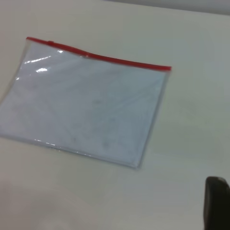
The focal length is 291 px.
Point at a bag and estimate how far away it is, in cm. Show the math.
Location: (86, 106)
Edges: (10, 84), (155, 117)
Span in pixels = √((155 − 10)² + (117 − 84)²) = 149 px
Actual span ≈ 31.4 cm
Distance from the camera = focal length × actual span ÷ span in pixels = 291 × 31.4 ÷ 149 = 61.3 cm
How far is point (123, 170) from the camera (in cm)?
50.7
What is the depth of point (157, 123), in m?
0.55
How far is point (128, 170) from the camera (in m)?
0.51
